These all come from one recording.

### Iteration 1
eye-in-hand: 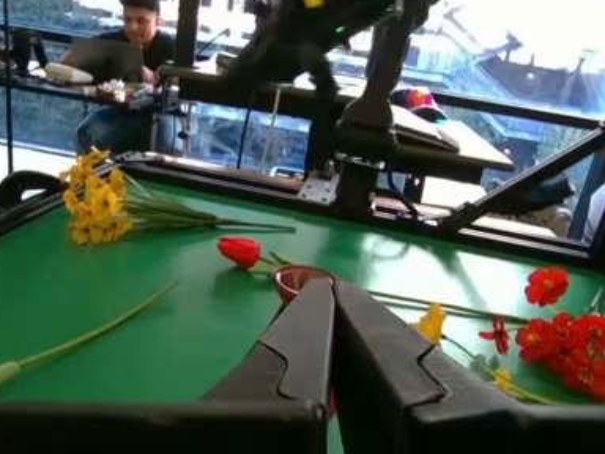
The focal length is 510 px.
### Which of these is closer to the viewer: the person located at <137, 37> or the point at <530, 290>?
the point at <530, 290>


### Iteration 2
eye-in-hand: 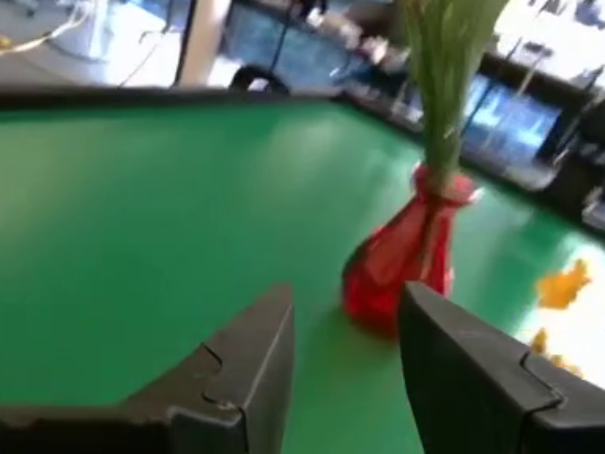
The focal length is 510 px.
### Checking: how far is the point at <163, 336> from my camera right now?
26 centimeters

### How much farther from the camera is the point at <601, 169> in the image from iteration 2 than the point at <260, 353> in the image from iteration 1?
57 centimeters

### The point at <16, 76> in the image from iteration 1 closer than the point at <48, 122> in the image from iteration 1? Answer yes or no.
yes


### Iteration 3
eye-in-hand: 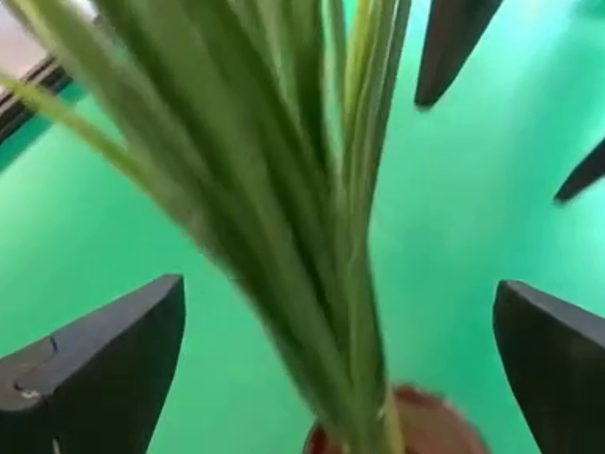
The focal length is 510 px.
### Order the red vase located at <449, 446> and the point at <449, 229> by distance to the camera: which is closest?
the red vase located at <449, 446>

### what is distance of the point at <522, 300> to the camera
9 centimeters

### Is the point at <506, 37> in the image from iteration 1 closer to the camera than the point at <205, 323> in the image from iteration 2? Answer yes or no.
no

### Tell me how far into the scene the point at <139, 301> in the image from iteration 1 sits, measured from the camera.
46 centimeters

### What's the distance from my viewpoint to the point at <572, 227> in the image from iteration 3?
28 centimeters

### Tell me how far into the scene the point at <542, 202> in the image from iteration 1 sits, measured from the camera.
335 centimeters

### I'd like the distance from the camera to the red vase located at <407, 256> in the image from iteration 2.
31 centimeters

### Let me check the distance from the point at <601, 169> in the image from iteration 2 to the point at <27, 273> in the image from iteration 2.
65 centimeters

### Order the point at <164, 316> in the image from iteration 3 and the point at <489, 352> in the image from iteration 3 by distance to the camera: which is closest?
the point at <164, 316> in the image from iteration 3

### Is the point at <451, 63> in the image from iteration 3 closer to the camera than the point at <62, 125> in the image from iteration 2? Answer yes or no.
yes

